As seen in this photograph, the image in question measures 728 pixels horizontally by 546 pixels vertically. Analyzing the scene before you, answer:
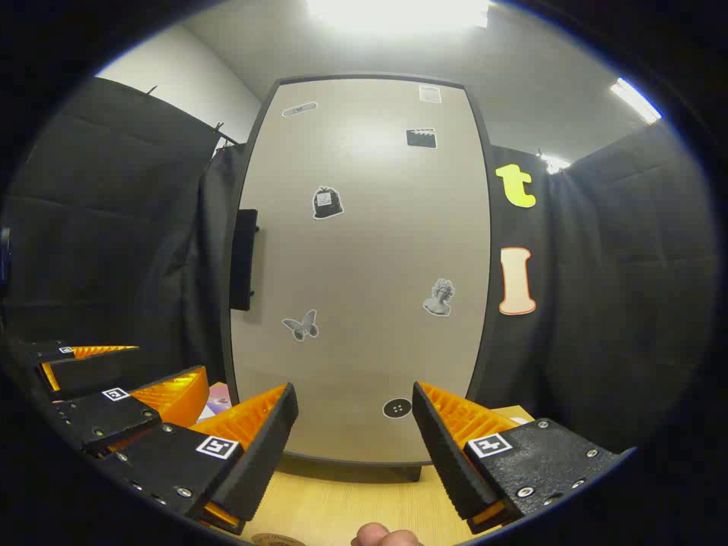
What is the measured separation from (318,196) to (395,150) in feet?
0.45

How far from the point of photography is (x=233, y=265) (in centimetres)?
28.8

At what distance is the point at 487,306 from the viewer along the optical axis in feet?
0.98

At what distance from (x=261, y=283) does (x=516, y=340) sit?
2.983 ft

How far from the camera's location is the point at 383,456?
0.31 metres

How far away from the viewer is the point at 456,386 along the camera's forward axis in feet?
0.99

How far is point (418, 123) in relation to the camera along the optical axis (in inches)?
12.10

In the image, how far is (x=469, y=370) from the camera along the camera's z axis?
0.30 meters

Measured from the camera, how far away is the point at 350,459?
0.31 meters

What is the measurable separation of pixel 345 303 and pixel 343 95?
404 millimetres

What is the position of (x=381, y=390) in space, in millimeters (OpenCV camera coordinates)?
(26, 192, 312)

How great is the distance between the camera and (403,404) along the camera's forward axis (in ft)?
1.01

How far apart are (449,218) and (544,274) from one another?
2.348ft

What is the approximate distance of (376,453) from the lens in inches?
12.18

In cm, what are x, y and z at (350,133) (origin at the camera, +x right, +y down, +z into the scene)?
(-1.8, -24.3, 31.5)

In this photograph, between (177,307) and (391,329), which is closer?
(391,329)

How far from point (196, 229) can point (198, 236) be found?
0.164ft

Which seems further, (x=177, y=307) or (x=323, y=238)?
(x=177, y=307)

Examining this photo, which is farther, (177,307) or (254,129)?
(177,307)

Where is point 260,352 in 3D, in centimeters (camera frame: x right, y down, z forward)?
(-15.4, 13.4, 32.1)

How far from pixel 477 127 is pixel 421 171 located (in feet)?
0.50
